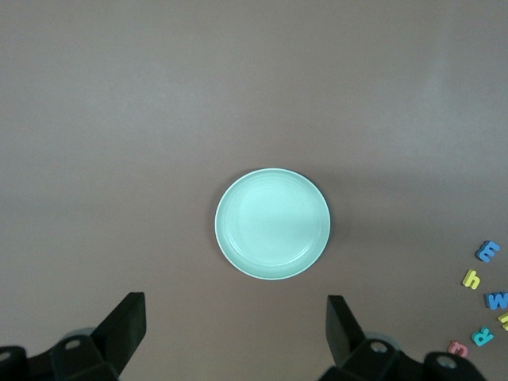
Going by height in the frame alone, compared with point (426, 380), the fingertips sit higher.
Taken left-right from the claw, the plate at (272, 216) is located 3.9 centimetres right.
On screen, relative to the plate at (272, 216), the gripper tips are lower.
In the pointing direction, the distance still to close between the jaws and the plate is 39.1 centimetres.
